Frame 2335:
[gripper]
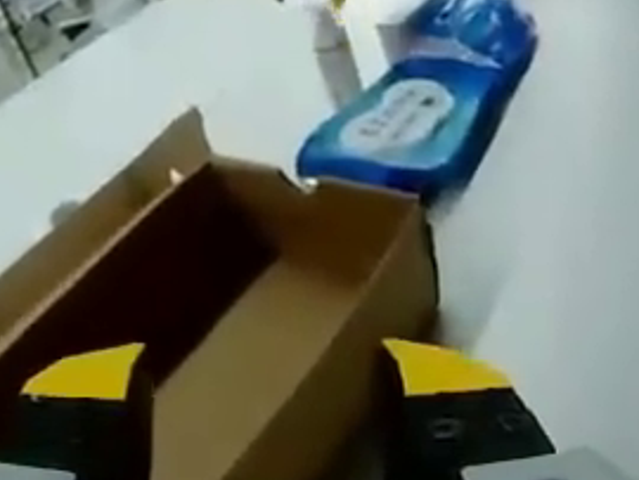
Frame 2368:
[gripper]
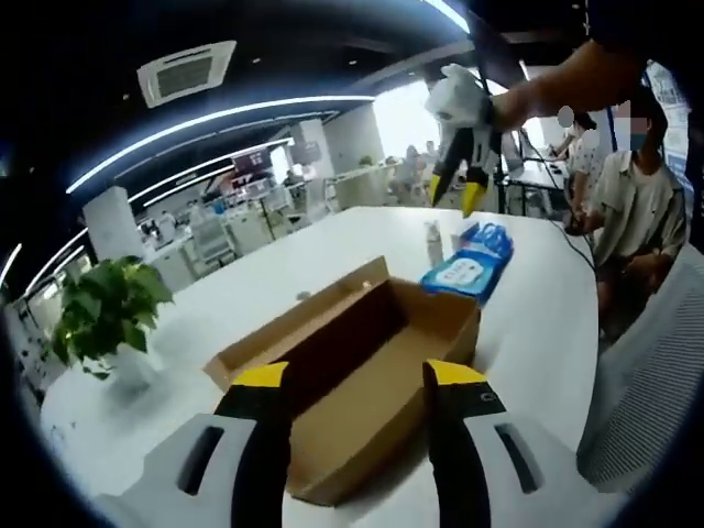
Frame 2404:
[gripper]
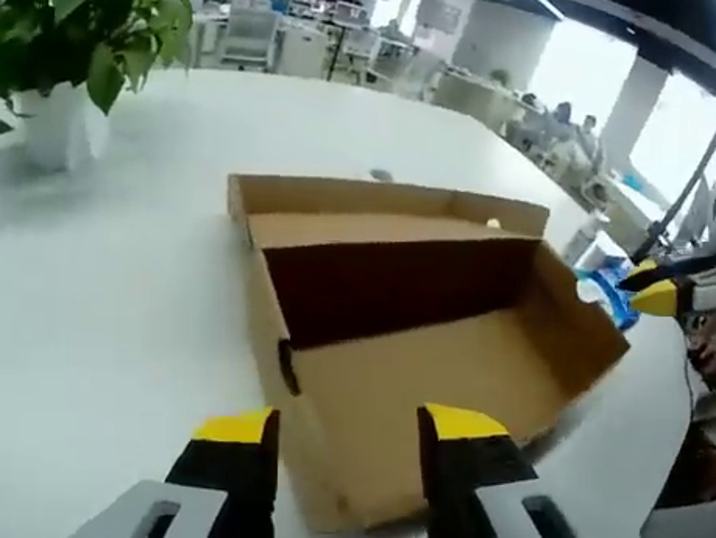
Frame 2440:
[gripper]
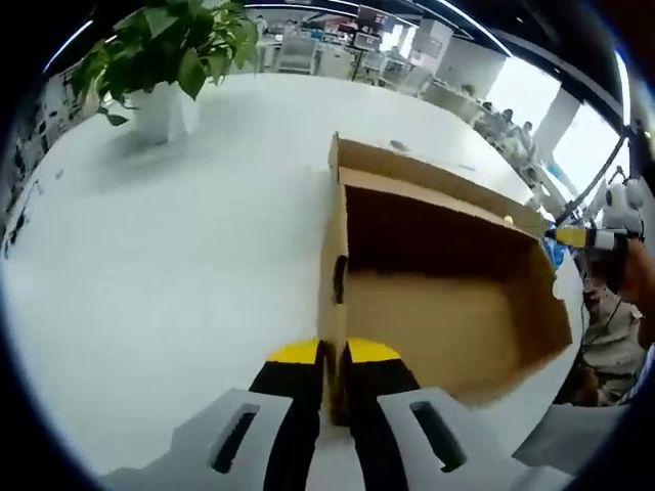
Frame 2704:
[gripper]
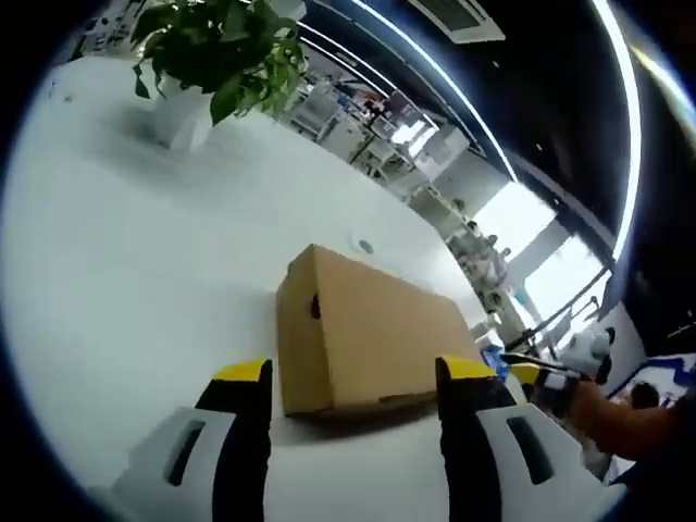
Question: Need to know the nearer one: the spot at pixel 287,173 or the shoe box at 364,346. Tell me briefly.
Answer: The shoe box at 364,346, it seems.

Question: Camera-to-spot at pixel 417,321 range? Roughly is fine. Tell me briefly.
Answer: Looks like 26 cm.

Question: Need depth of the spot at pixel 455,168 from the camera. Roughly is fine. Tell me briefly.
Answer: Depth: 596 cm.

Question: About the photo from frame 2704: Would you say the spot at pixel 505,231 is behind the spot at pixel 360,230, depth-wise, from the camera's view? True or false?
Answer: true

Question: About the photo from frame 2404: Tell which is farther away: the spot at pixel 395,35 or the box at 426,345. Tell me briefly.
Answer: The spot at pixel 395,35.

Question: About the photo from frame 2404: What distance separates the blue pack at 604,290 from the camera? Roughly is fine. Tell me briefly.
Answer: Roughly 41 cm.

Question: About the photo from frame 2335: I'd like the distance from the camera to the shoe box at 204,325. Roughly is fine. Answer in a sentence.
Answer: Its depth is about 34 cm.

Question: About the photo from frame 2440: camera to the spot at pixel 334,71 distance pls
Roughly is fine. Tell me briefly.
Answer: Approximately 220 cm.

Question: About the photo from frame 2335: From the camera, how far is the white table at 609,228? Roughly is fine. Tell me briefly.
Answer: 30 cm.

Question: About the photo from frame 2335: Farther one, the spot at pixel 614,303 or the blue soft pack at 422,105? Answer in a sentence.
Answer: The blue soft pack at 422,105 is the farther one.

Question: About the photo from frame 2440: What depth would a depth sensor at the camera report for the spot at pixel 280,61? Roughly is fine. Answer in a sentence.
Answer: That's 199 cm.

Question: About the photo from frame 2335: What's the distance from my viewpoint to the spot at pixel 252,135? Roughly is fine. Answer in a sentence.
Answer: The spot at pixel 252,135 sits about 51 cm away.

